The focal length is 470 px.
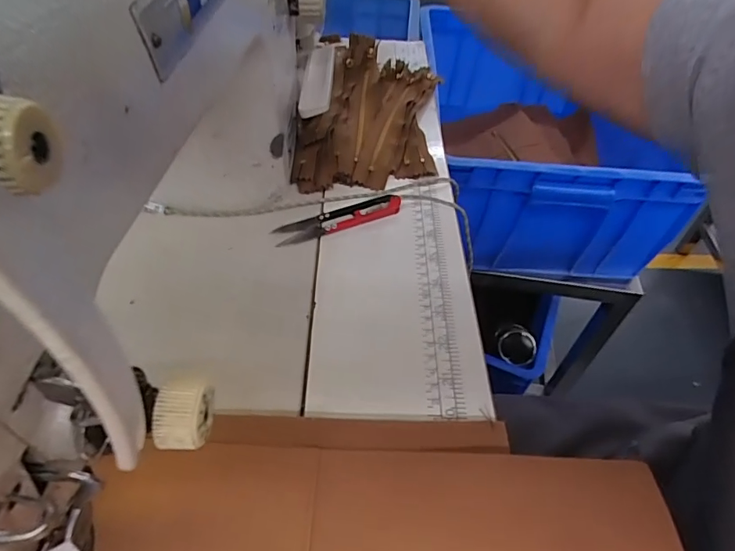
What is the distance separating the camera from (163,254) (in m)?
0.340

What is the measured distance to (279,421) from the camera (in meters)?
0.262

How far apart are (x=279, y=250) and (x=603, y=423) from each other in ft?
1.155

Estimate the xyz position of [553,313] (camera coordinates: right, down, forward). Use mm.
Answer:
(319, 65, 804)

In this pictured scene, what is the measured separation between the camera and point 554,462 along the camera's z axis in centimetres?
24.8

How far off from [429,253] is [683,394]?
1062 mm

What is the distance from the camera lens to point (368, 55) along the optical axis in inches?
19.77

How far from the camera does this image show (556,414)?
469 mm

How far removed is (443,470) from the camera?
0.245m

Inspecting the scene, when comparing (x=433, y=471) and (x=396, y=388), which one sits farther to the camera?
(x=396, y=388)

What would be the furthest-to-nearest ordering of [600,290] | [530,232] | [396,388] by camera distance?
[600,290]
[530,232]
[396,388]

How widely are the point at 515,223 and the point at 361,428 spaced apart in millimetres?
437

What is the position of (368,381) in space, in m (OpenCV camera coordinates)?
(0.001, 0.065, 0.288)

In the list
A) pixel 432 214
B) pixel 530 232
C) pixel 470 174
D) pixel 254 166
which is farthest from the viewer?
pixel 530 232

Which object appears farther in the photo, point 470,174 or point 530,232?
point 530,232

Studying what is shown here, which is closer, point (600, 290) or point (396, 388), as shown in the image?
point (396, 388)

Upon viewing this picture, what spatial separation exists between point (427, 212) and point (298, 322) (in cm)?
14.9

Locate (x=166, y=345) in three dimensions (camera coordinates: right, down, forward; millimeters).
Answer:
(-128, 44, 298)

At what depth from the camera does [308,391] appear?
27.8 centimetres

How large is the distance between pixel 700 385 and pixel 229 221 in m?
1.169

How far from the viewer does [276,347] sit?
0.303m

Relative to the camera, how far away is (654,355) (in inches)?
43.34

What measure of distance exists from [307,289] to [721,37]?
0.277 metres
